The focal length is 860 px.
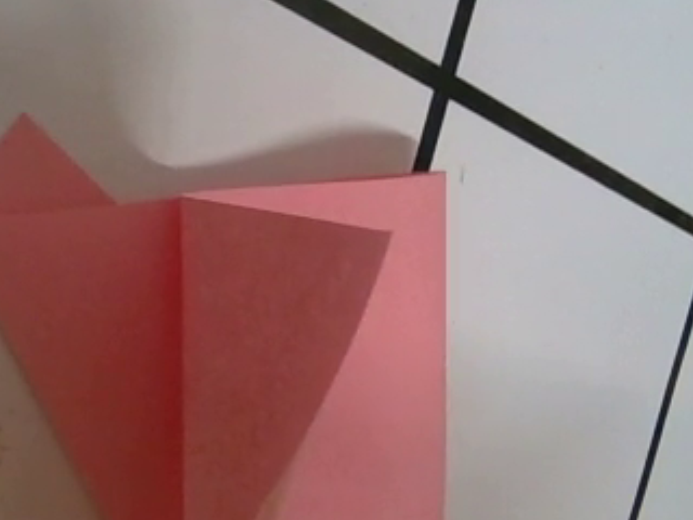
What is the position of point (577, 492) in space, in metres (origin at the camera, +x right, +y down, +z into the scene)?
(0.049, 0.050, 0.189)

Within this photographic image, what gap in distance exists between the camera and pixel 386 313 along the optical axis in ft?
0.44

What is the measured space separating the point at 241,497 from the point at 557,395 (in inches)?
3.29

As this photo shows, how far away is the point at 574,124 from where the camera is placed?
17.0cm

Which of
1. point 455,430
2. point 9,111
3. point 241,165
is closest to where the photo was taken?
point 9,111

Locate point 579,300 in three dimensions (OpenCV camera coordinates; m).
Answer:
(0.046, 0.008, 0.180)

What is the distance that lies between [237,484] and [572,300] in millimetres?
88

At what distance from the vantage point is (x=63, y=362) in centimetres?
10.3

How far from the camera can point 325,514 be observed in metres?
0.13

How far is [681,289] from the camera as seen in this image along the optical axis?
0.21 m

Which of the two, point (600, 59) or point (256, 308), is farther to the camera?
point (600, 59)

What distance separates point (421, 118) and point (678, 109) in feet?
0.26

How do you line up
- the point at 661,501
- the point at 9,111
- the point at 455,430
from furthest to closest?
the point at 661,501, the point at 455,430, the point at 9,111

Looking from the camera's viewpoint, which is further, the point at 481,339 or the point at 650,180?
the point at 650,180

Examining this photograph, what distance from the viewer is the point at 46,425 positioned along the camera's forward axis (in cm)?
10.4

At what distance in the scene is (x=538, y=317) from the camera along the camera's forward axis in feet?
0.56

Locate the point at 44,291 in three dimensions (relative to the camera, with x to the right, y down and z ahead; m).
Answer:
(-0.037, 0.004, 0.100)

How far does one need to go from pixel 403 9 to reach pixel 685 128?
8.8 centimetres

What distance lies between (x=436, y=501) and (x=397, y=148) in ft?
0.20

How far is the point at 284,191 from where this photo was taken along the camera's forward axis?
12.4 cm

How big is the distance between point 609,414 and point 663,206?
4.6 cm

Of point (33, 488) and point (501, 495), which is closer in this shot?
point (33, 488)

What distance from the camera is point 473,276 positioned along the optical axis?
0.16 meters
